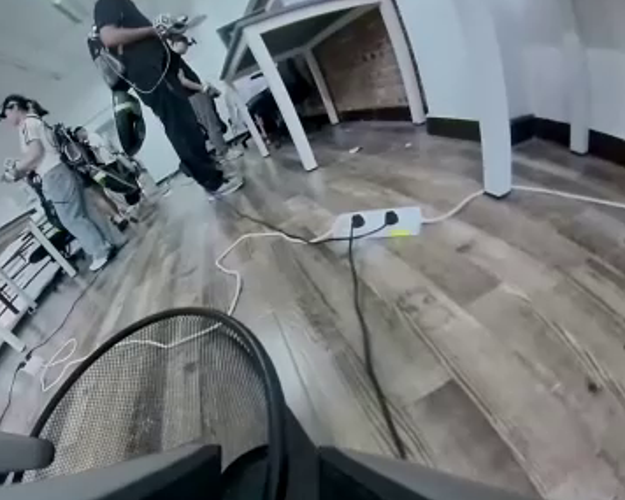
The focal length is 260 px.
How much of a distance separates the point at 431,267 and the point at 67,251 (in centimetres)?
348.7

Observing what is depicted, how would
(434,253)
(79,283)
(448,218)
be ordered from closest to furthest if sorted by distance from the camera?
(434,253) → (448,218) → (79,283)

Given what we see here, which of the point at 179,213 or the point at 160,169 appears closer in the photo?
the point at 179,213

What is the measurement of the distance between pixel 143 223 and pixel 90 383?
2254 millimetres

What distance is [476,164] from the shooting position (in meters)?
0.876

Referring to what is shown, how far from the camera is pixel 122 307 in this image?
3.003ft

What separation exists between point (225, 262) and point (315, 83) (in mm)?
2322

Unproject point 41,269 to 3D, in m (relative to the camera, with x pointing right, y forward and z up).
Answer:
(-3.384, 2.323, -0.037)

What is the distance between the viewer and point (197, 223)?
1.429m

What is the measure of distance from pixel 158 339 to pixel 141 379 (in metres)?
0.136

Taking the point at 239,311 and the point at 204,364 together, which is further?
the point at 239,311

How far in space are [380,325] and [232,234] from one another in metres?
0.787

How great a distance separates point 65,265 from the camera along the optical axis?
6.522 feet

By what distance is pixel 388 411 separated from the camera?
31.5 centimetres

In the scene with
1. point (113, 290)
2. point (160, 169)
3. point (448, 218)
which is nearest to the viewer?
point (448, 218)

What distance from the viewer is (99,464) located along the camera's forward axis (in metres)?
0.319

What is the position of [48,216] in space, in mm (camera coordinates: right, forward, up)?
(-2863, 2126, 558)

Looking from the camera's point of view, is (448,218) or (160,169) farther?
(160,169)

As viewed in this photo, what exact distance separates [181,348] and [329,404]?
411mm

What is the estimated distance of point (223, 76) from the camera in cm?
196.9

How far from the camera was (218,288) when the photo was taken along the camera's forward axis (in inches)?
29.13

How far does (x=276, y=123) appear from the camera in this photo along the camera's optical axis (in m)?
2.713

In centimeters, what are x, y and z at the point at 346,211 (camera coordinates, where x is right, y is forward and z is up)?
(10.9, 86.2, 12.3)
